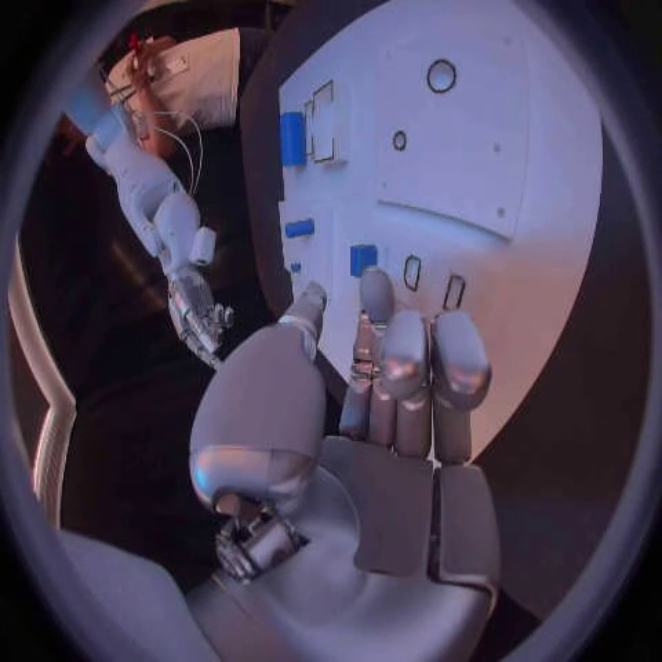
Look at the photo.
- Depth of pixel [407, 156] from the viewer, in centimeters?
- ~10.7 centimeters
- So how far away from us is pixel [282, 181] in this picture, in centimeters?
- ~27.6 centimeters
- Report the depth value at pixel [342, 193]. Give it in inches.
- ~7.0 inches
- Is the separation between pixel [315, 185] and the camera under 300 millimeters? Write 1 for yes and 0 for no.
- 1
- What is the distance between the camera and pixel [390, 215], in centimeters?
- ~14.1 centimeters
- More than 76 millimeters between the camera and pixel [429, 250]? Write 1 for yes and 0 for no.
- 1
